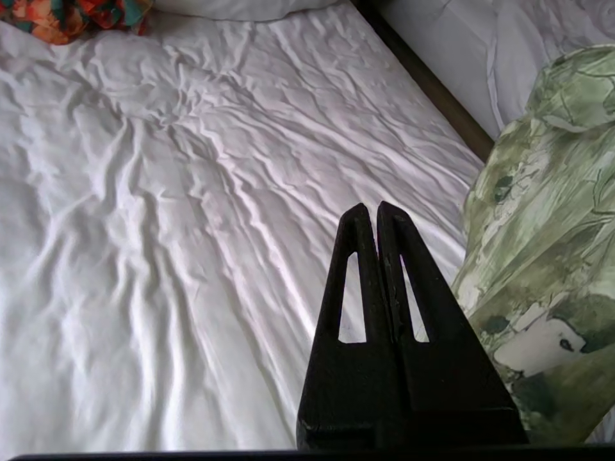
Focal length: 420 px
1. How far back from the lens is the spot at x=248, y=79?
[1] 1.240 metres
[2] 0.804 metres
2
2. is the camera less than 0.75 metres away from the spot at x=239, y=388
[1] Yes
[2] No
1
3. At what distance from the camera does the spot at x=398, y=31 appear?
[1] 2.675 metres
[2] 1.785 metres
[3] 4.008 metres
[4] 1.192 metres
2
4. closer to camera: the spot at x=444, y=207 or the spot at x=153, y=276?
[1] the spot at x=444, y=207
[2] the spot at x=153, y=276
2
